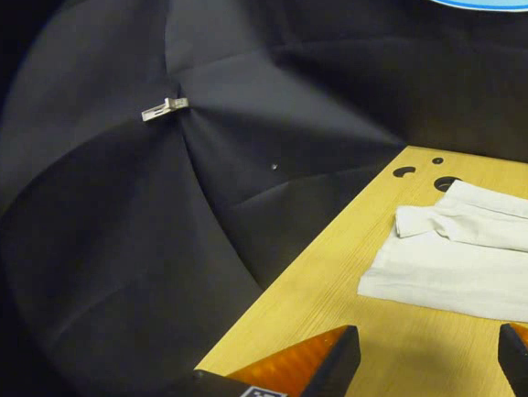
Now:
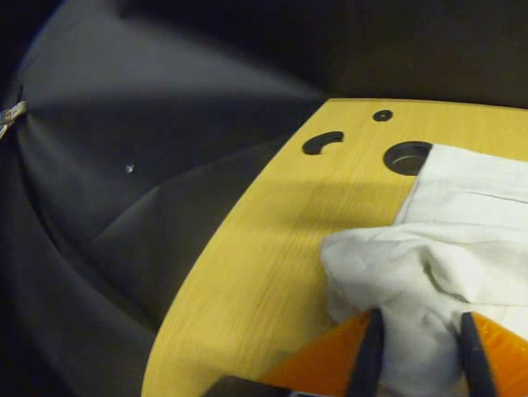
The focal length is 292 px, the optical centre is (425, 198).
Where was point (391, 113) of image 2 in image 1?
[442, 159]
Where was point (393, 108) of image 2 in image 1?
[444, 157]
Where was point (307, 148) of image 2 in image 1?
[394, 174]
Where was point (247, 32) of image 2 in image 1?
[365, 102]
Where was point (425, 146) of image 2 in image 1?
[454, 179]
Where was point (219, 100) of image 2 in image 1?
[342, 137]
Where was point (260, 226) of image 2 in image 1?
[371, 204]
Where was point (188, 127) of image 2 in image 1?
[319, 150]
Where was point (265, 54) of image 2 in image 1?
[374, 116]
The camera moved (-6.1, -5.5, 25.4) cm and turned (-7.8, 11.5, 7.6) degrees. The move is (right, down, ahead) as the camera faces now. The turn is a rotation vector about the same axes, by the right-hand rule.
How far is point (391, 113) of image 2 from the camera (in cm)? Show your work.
In image 1: (442, 159)
Lens distortion: too large to triangulate
Estimated depth ≈ 31.8 cm
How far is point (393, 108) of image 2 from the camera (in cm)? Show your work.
In image 1: (444, 157)
Lens distortion: too large to triangulate
Estimated depth ≈ 32.9 cm
